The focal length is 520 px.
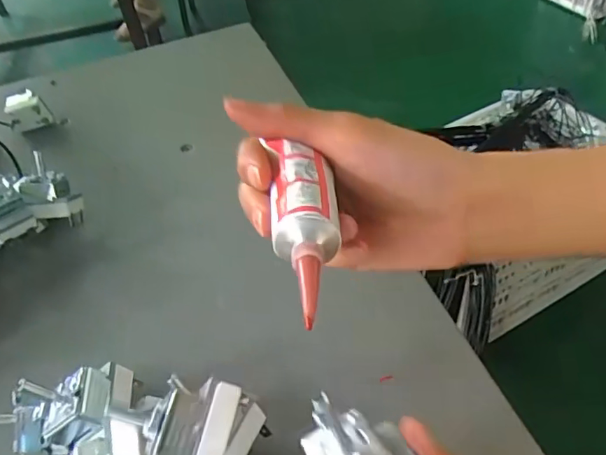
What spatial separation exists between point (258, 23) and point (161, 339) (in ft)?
8.670

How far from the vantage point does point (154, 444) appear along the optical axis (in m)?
0.202

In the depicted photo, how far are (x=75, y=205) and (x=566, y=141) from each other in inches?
41.61

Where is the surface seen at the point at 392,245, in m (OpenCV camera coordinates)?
(0.042, 0.008, 0.239)

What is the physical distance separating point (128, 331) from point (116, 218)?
11.8cm

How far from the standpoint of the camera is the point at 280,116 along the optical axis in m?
0.221

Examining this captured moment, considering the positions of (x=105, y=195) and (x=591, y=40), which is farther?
(x=591, y=40)

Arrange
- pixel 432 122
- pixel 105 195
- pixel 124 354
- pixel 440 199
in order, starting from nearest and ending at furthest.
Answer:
pixel 440 199, pixel 124 354, pixel 105 195, pixel 432 122

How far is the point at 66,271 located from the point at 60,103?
31.8 cm

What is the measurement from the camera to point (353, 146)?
0.725 ft

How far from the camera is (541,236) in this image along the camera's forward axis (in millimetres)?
250

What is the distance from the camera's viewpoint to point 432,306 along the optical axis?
0.330 meters

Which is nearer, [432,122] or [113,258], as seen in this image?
[113,258]

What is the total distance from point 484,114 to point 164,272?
1.037 metres

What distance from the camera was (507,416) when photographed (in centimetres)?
27.6

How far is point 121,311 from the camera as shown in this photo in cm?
36.7

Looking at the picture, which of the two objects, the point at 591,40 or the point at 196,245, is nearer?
the point at 196,245

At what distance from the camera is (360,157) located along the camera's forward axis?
22.1cm

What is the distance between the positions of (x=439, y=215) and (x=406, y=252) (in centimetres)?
2.3

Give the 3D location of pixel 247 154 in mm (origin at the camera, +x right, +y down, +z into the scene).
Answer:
(-24, -31, 221)

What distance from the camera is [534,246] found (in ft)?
0.828

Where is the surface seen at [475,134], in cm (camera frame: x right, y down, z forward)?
(32.8, -17.6, 98.1)

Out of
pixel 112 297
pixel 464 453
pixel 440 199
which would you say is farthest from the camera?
pixel 112 297
